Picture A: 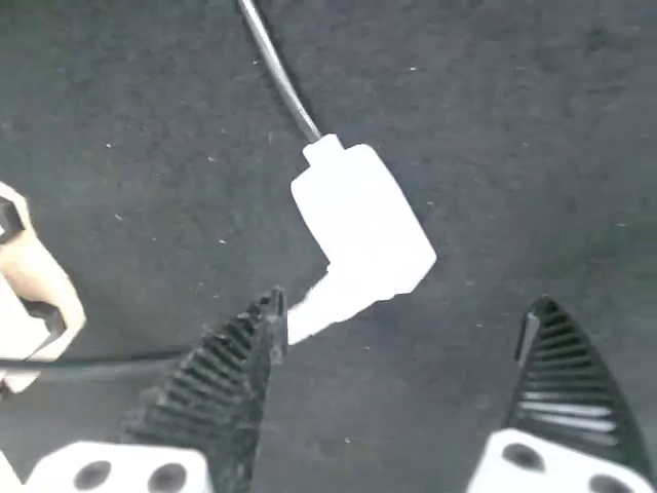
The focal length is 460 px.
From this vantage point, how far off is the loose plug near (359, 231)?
17.9 cm

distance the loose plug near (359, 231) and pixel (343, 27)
7.1 cm

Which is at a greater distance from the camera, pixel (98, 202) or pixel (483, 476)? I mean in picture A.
pixel (98, 202)

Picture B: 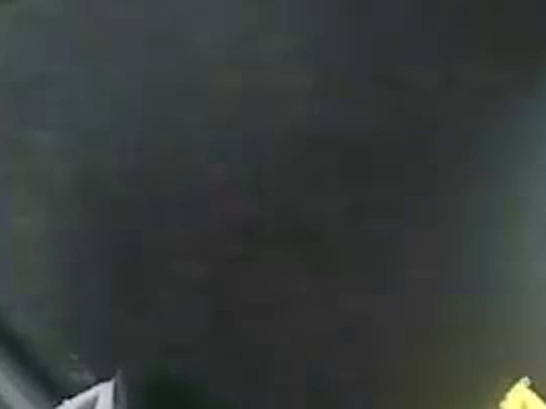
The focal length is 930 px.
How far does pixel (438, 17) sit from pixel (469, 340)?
4.4 cm

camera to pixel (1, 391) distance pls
12.6 cm

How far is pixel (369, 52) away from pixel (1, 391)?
6.9 cm

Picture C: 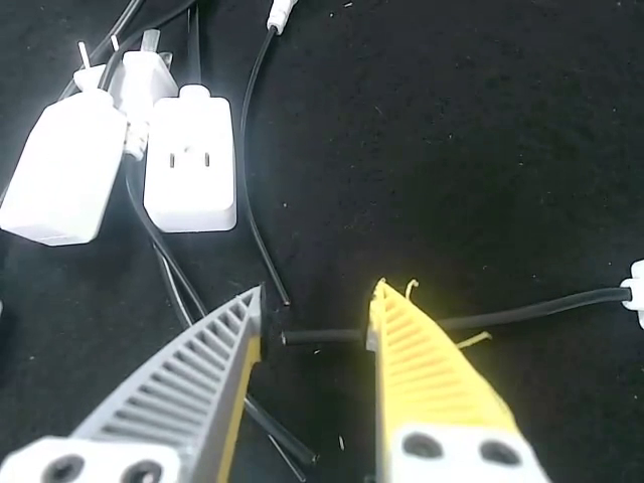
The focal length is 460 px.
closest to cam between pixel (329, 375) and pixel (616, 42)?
pixel (329, 375)

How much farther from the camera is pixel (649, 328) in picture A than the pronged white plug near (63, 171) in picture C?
4.2 cm

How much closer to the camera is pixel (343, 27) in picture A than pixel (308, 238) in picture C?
3.5 cm

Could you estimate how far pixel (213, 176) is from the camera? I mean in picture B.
12.8 cm

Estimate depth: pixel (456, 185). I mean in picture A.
17.0 cm

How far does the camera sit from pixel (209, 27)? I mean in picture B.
12.7 cm

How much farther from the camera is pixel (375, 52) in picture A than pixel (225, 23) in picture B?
2.2 cm

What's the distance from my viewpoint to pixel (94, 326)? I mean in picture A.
21.1 cm

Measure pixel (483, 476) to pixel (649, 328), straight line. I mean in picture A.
16.6 cm

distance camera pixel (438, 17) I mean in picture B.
13.0 cm

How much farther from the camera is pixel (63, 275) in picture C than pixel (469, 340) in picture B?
3.7 cm

